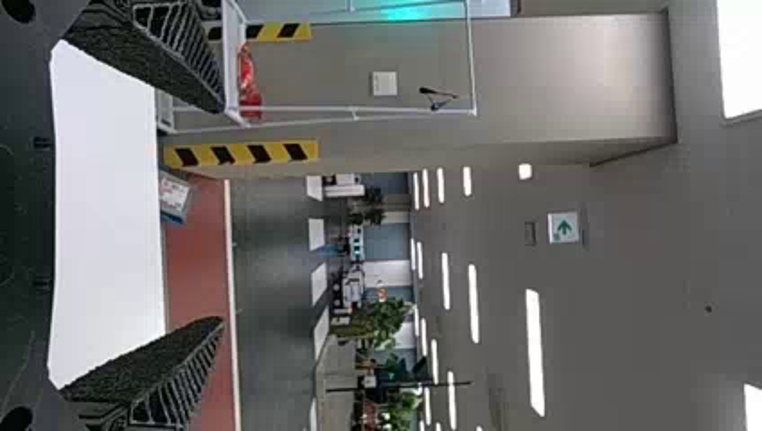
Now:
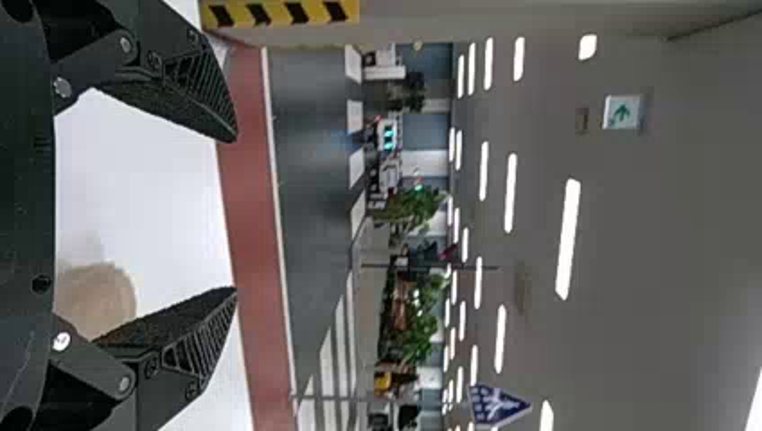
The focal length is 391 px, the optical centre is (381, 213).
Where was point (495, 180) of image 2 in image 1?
[457, 291]
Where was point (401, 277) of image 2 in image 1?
[370, 397]
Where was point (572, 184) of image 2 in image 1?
[530, 294]
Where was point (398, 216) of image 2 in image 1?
[363, 332]
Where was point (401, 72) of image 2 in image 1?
[360, 190]
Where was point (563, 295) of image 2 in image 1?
[540, 411]
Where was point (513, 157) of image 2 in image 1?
[472, 267]
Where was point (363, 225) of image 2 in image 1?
[327, 344]
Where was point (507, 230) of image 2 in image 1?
[475, 340]
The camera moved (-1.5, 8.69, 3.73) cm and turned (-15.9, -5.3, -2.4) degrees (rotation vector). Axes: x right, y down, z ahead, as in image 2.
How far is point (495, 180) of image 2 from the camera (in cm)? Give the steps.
In image 1: (457, 291)
Lens distortion: small
Corrected for the turn = (457, 291) rotated by (15.9, 5.3, 2.4) degrees = (493, 186)
Shift in y = 186 - 180 = 6 px, too small to triangulate
Estimated depth: about 738.2 cm
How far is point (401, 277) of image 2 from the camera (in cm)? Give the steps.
In image 1: (370, 397)
Lens distortion: small
Corrected for the turn = (370, 397) rotated by (15.9, 5.3, 2.4) degrees = (401, 277)
Shift in x = 401 - 401 = 0 px, too small to triangulate
Estimated depth: about 1147.0 cm
